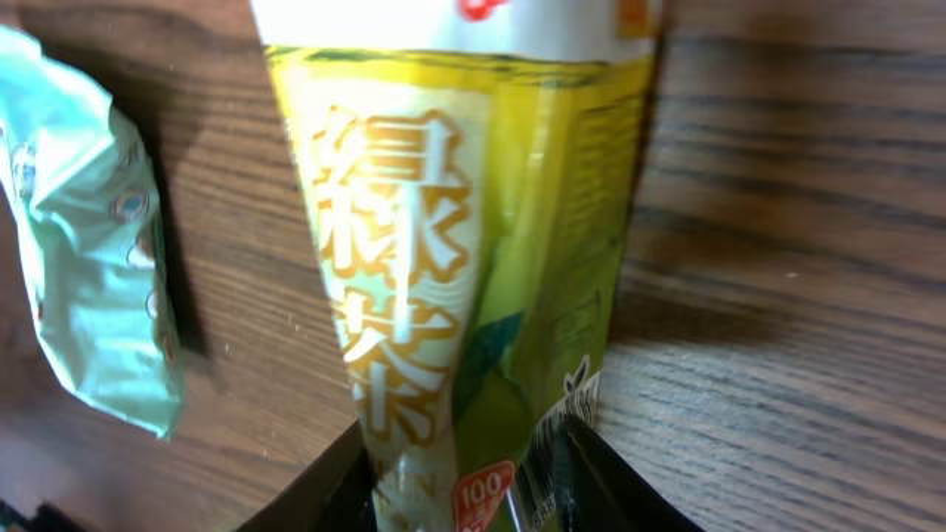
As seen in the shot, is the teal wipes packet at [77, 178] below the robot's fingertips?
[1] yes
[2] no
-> [2] no
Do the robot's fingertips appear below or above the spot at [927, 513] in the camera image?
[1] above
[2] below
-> [1] above
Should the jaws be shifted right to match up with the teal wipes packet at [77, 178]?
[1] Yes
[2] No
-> [2] No
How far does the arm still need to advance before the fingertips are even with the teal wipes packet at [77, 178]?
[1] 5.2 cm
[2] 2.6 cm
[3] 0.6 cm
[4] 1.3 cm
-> [1] 5.2 cm
